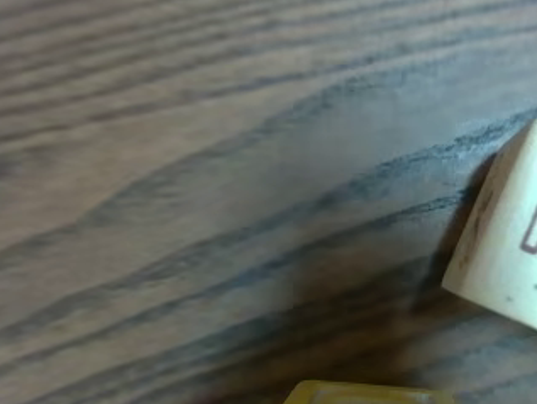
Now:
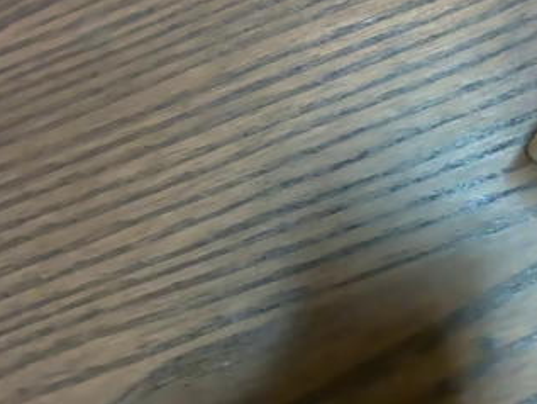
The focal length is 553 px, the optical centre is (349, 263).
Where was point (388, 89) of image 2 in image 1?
out of view
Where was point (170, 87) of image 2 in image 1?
out of view
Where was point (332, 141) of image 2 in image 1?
out of view
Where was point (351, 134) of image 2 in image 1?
out of view
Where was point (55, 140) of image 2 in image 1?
out of view
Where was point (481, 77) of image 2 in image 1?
out of view
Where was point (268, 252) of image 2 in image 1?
out of view
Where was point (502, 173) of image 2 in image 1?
out of view
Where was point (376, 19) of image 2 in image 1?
out of view
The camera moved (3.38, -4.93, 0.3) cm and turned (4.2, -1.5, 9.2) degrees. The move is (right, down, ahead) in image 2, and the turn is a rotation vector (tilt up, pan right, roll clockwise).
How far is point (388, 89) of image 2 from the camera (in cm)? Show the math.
Match in image 1: out of view, so can't triangulate
Depth by eye ≈ 11.3 cm
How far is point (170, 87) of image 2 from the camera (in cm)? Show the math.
Match in image 1: out of view, so can't triangulate
Depth by eye ≈ 11.8 cm
